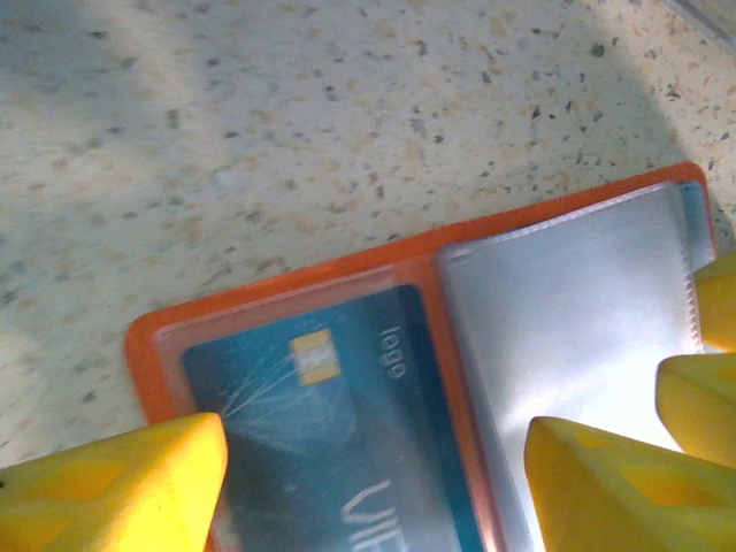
**Question:** distance camera the teal card located at column 334, row 426
Roughly is fine. Answer in a sentence.
**Answer:** Along the camera's viewing axis, the teal card located at column 334, row 426 is 108 millimetres out.

**Question:** Need depth of the card holder located at column 552, row 334 from the camera. Roughly is fine. Answer in a sentence.
**Answer:** The camera is separated from the card holder located at column 552, row 334 by 113 millimetres.

**Question:** please estimate depth for the point at column 199, row 51
Roughly is fine. Answer in a sentence.
**Answer:** Looking through the camera, the point at column 199, row 51 is about 97 millimetres away.

